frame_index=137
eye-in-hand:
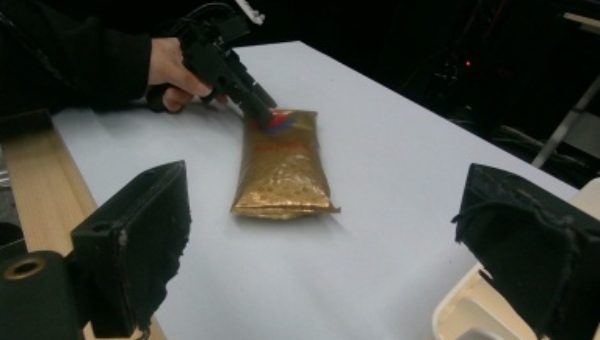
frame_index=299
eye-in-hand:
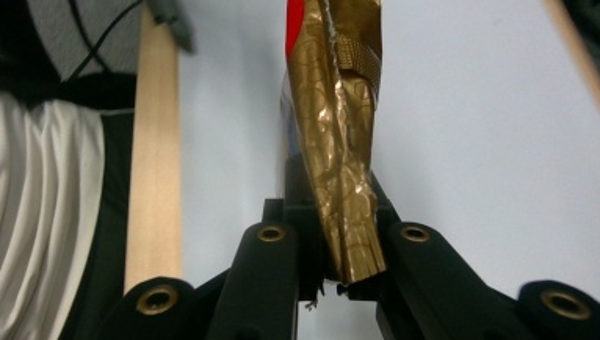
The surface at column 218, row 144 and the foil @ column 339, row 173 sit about 30 cm from each other.
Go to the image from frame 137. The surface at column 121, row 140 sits 37 cm from the camera.
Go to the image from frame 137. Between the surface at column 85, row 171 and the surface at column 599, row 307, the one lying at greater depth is the surface at column 85, row 171.
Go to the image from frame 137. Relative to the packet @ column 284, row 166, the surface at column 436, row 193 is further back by 6 cm.
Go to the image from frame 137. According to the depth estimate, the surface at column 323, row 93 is 55 cm from the camera.
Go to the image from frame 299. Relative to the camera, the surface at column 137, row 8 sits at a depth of 131 cm.
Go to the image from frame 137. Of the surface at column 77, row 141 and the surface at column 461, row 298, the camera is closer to the surface at column 461, row 298.
